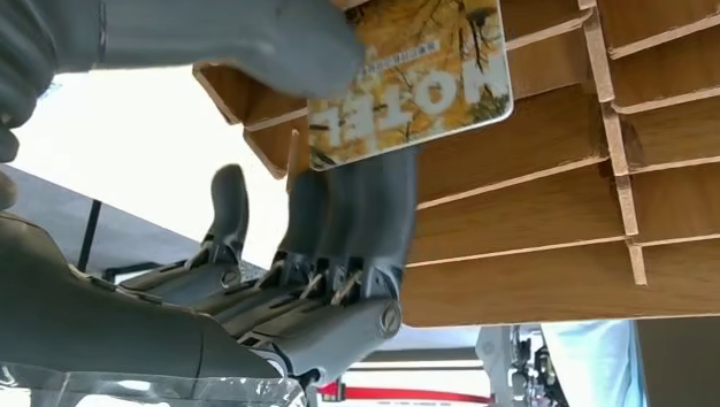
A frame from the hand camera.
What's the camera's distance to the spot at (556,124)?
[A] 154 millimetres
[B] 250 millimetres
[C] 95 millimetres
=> A
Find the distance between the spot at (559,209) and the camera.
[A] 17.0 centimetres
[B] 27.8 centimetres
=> A
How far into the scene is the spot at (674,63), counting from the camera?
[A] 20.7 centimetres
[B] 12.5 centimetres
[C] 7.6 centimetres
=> B
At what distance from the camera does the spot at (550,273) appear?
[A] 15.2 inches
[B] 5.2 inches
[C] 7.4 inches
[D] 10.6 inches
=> C
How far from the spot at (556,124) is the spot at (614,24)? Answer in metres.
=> 0.036 metres
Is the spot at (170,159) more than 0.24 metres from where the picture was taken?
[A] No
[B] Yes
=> B
